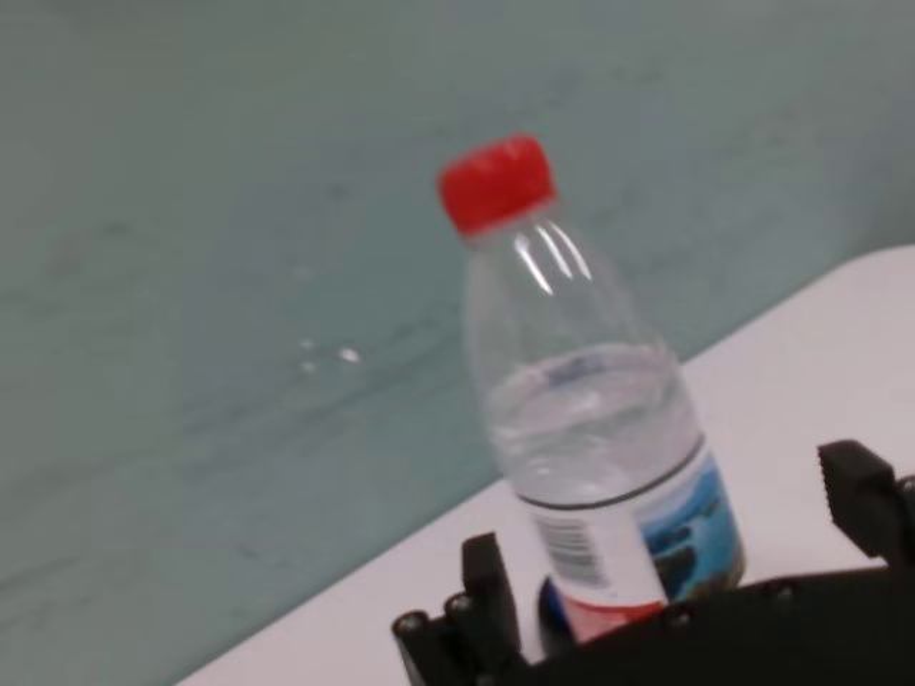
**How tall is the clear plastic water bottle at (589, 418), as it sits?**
It's 22.8 cm tall.

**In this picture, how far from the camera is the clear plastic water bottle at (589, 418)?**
24.5 cm or so.

